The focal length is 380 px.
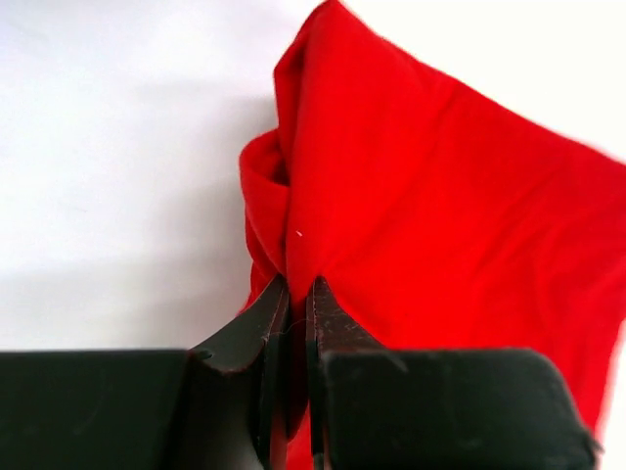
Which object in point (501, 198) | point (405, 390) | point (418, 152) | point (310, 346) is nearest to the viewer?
point (405, 390)

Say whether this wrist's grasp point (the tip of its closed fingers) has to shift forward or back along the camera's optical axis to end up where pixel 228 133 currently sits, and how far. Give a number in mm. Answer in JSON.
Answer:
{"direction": "forward", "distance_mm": 67}

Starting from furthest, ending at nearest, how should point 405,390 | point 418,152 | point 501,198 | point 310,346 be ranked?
point 501,198 > point 418,152 > point 310,346 > point 405,390

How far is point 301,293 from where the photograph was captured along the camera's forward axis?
0.421ft

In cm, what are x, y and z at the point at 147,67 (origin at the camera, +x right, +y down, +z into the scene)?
(-9.3, -9.6, 21.0)

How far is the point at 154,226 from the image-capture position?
0.214m

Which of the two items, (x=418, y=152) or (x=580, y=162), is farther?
(x=580, y=162)

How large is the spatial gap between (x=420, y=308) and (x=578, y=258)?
11.1 cm

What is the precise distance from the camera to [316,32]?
0.152 meters

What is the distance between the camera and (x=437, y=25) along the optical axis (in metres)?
0.226

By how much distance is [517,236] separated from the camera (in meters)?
0.229

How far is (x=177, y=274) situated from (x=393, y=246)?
0.122m

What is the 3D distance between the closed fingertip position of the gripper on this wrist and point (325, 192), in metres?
0.037

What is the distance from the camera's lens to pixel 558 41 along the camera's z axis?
23.5 cm

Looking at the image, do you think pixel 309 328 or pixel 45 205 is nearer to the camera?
pixel 309 328

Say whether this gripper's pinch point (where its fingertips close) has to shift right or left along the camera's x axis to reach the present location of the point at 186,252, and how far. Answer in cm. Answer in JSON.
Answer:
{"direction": "left", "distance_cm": 6.8}

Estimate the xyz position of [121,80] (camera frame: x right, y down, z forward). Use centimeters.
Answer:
(-10.7, -8.8, 20.9)

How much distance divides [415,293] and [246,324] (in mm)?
138

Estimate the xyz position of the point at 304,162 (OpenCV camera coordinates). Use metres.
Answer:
(-0.004, -0.030, 0.145)

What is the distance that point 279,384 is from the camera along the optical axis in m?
0.081

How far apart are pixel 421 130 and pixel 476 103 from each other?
0.161ft

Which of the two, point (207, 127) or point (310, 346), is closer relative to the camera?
point (310, 346)

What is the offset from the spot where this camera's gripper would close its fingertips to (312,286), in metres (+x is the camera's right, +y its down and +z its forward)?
(0.005, -0.001, -0.023)

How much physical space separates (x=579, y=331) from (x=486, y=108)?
0.150 meters

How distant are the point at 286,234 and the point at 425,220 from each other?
102 mm

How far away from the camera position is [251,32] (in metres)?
0.215

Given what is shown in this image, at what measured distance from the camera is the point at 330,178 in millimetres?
154
